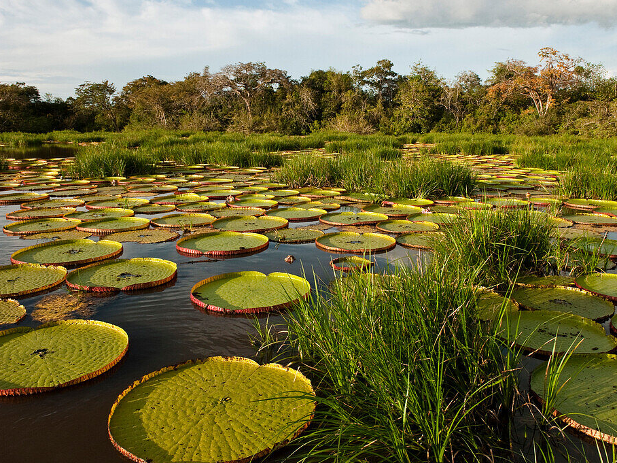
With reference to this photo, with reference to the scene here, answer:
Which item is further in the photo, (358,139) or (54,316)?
(358,139)

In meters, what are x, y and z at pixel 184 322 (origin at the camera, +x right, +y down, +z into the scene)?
(-0.71, 0.52, 2.44)

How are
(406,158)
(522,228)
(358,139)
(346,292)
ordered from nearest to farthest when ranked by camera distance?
(346,292) < (522,228) < (406,158) < (358,139)

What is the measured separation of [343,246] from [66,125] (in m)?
34.5

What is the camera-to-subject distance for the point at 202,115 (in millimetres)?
28720

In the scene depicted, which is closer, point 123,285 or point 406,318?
point 406,318

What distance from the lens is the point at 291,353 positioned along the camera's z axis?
2.14 meters

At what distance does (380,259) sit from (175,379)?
197 centimetres

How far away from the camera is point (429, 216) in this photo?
476 cm

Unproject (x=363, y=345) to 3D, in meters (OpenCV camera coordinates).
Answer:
(0.20, 0.42, 1.54)

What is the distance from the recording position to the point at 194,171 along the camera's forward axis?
9.46 metres

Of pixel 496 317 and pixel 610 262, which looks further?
pixel 610 262

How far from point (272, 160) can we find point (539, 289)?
8454 mm

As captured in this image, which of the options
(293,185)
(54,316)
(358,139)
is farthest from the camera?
(358,139)

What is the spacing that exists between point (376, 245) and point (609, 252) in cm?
186

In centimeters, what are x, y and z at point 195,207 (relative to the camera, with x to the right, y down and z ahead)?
(-141, -30, 533)

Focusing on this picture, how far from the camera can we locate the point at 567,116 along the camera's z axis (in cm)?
2043

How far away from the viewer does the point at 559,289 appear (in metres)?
2.68

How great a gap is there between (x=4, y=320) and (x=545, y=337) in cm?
286

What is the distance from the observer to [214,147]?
11398 mm

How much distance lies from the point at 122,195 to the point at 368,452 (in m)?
5.90

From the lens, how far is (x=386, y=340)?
1.56 metres

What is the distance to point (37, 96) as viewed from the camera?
31962mm
